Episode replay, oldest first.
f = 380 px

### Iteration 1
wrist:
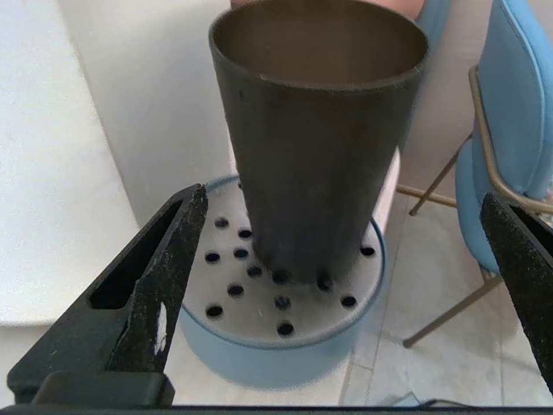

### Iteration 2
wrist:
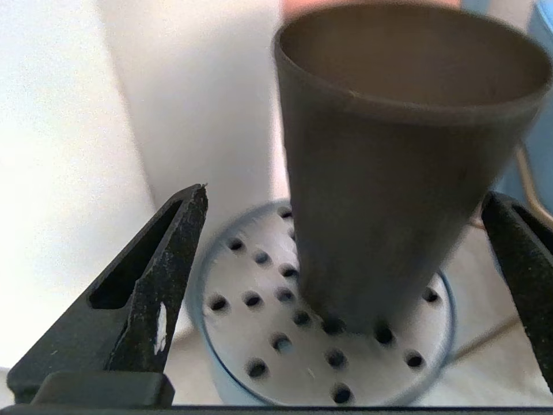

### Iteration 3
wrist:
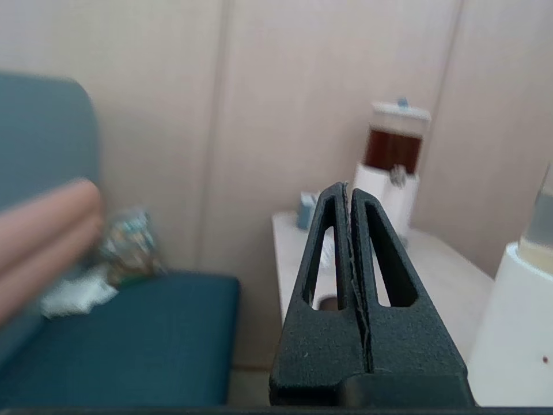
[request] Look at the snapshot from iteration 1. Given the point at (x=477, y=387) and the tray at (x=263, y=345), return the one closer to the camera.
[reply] The tray at (x=263, y=345).
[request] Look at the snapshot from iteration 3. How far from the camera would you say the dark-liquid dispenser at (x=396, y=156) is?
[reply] 44.1in.
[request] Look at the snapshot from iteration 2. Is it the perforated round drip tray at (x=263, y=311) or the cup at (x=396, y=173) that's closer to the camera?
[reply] The cup.
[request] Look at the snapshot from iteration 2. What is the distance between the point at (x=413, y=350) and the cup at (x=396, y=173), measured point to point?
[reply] 4.0in.
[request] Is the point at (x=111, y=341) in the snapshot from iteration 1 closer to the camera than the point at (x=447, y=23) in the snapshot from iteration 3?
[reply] Yes.
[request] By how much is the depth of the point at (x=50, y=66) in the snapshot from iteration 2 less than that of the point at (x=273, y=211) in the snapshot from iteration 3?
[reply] 52.5in.
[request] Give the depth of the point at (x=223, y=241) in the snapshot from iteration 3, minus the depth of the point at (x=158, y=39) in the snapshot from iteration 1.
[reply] 51.2in.
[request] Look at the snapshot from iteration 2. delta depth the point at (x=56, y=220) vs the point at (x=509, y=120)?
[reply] 1.5in.
